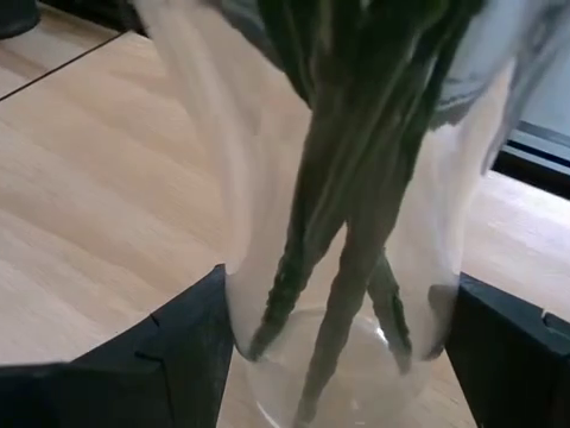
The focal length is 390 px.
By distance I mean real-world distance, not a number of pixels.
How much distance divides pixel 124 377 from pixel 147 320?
0.080 feet

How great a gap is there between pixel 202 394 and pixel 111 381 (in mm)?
34

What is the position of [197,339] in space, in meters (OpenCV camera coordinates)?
(-0.016, 0.024, 0.073)

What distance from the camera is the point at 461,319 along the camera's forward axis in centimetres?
8.6

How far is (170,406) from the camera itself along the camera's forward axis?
0.063 metres

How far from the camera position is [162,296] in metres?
0.174

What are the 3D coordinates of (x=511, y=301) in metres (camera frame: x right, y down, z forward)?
(0.048, 0.019, 0.079)

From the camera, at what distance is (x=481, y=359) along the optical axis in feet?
0.257

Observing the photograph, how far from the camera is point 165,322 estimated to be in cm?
7.2

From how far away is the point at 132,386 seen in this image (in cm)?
5.2

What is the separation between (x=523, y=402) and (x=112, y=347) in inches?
2.81

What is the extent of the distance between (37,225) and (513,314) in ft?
0.693

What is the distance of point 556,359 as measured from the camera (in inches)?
2.27

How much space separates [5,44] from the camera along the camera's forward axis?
0.308 meters

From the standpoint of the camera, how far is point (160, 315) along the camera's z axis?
7.5cm

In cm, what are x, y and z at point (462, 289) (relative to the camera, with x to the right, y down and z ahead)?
(4.1, 1.7, 8.6)
